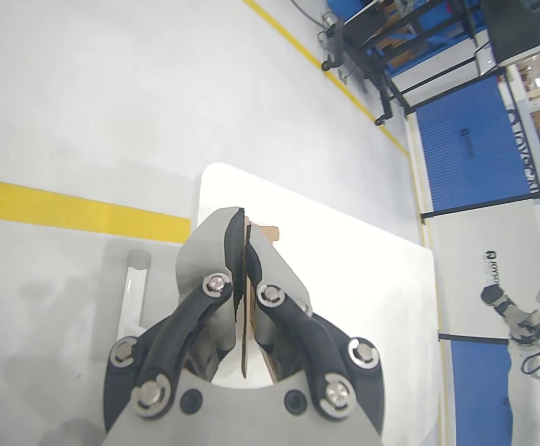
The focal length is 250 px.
How much further from the lens than point [241, 190] is point [480, 273]? Give it in inches. Digits only.
94.5
Can you tell how far point [417, 263] is from the camera? Give it in inches. Digits only.
32.2
How much further away from here is point [81, 330] than point [286, 196]? Give it in inches. Digits only.
9.9
